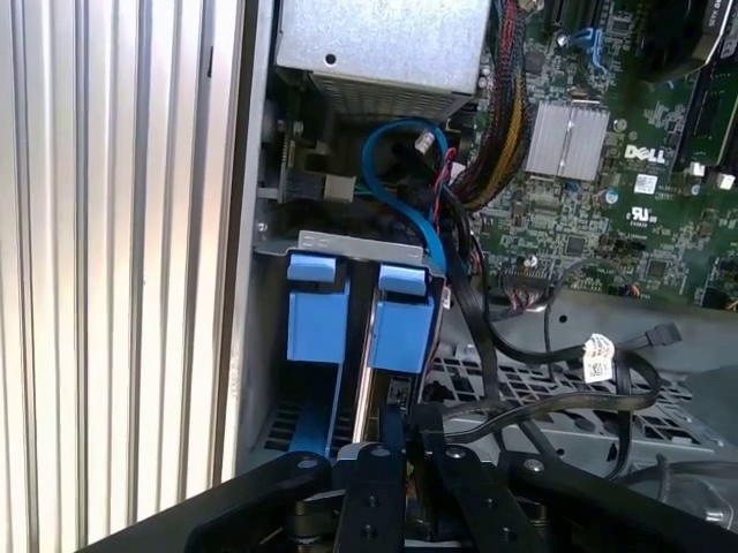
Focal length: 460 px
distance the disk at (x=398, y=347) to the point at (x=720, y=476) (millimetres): 165
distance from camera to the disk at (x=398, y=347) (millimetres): 168
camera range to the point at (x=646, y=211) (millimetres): 292
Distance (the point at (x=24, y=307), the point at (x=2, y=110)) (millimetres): 135
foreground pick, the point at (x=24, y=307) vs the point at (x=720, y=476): point at (x=720, y=476)
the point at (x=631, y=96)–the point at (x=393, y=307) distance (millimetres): 223
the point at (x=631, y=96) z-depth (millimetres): 275
